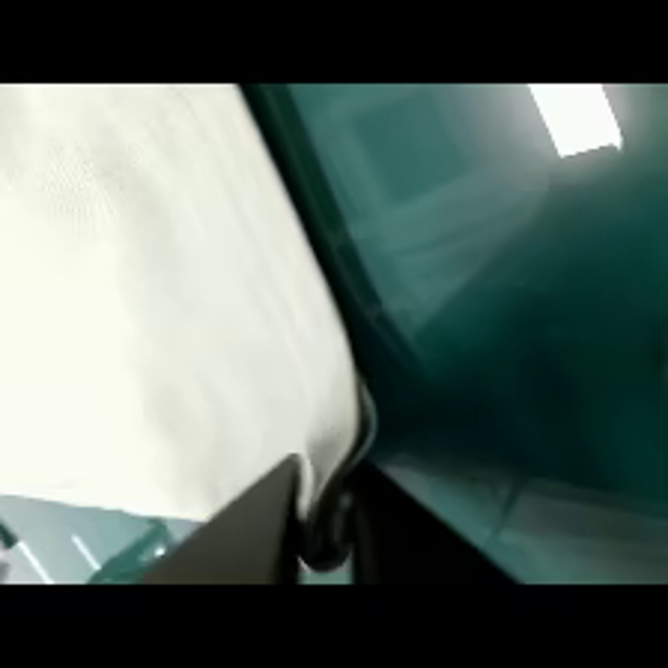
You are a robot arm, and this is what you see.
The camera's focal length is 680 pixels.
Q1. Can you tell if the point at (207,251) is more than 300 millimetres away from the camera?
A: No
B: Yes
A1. A

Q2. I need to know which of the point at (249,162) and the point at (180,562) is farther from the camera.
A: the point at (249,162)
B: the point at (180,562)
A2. A

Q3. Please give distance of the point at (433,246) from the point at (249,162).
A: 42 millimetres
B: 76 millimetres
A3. A

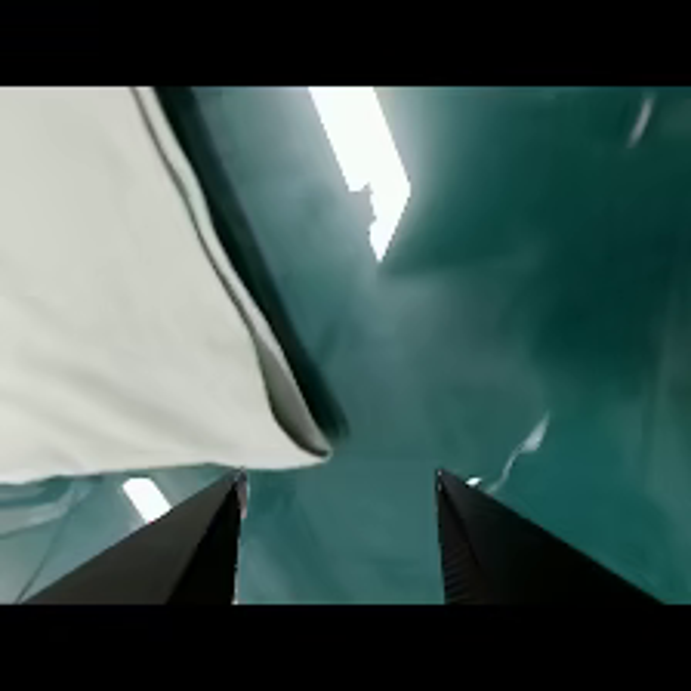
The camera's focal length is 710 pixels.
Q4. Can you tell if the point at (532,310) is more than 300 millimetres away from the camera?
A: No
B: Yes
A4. A

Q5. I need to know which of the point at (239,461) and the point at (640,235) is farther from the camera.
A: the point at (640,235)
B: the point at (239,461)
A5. B

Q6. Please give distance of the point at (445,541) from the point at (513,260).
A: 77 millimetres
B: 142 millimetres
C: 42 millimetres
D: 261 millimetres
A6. A

